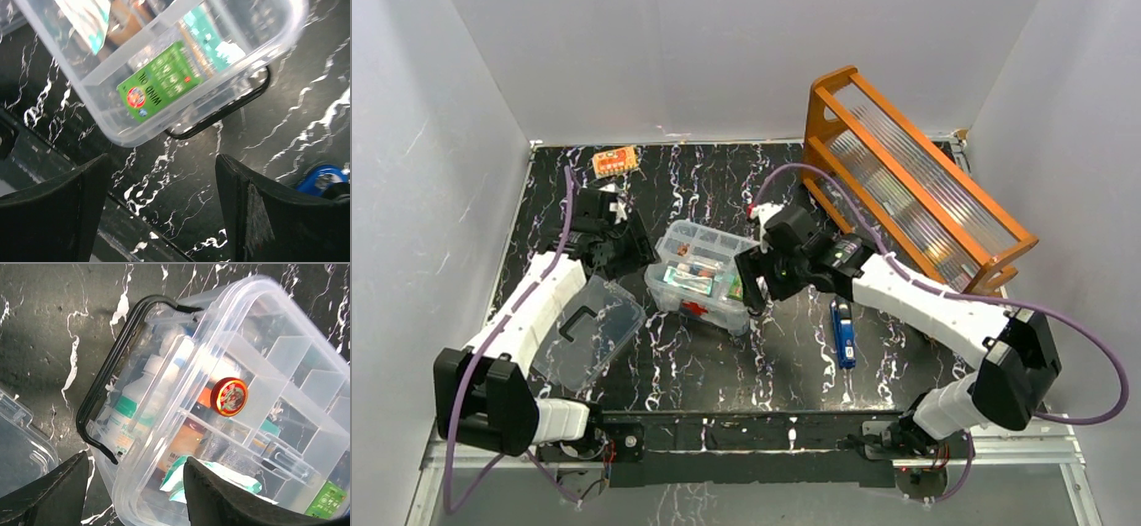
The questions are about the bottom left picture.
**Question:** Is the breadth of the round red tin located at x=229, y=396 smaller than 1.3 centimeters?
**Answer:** No.

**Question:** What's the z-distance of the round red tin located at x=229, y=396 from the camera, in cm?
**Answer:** About 18 centimeters.

